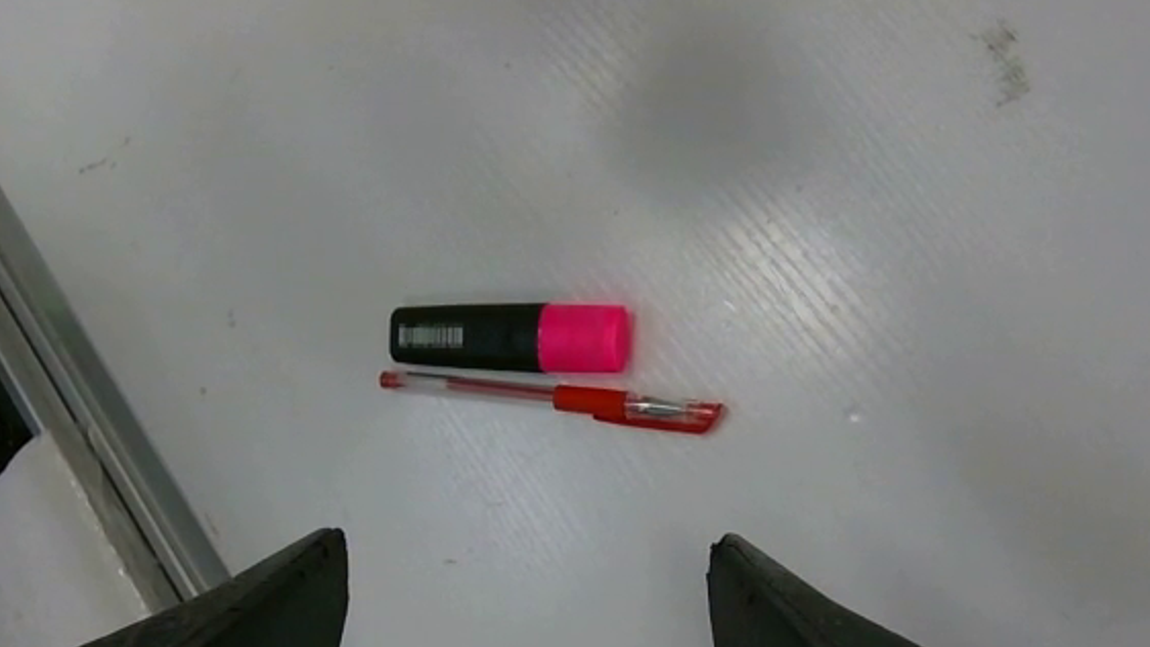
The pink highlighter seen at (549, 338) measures 2.6 centimeters across.
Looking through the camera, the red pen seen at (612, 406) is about 30.9 centimeters away.
